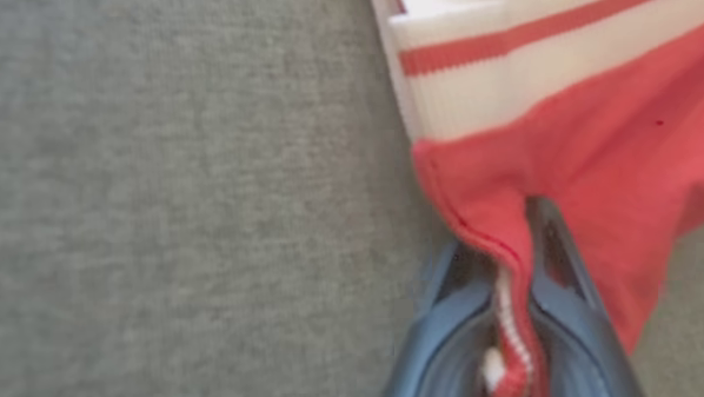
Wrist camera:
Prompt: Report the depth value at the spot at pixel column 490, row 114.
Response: Estimated at 3.4 in.

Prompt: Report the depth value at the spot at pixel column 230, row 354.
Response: Estimated at 3.3 in.

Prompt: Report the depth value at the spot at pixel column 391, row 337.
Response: Estimated at 3.5 in.

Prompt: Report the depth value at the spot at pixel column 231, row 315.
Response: Estimated at 3.3 in.

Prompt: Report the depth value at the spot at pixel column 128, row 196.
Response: Estimated at 3.3 in.

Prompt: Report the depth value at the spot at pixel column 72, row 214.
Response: Estimated at 3.2 in.

